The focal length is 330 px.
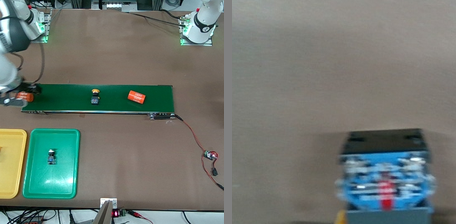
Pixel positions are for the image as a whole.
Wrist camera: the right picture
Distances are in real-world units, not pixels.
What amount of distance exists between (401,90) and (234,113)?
73mm

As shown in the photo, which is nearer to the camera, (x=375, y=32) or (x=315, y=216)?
(x=375, y=32)

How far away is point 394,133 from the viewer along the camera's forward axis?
0.138m

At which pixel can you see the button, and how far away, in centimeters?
[386,196], 12.0 centimeters

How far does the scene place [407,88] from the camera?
0.448ft

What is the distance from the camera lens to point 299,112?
0.145 m

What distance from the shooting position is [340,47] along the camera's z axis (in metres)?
0.136

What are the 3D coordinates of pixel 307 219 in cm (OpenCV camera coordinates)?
(-1.7, 5.1, 15.8)

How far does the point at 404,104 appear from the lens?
0.455ft

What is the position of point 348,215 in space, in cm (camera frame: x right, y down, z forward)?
(0.2, 4.0, 12.4)

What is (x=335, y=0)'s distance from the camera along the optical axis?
0.132 m

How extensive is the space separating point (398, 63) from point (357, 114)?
0.093 feet

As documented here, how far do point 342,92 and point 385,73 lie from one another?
2.0 centimetres

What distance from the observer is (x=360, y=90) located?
0.457 ft

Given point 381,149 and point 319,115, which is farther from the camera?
point 319,115

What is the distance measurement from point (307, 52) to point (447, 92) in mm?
61

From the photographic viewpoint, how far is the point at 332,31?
13.5 centimetres
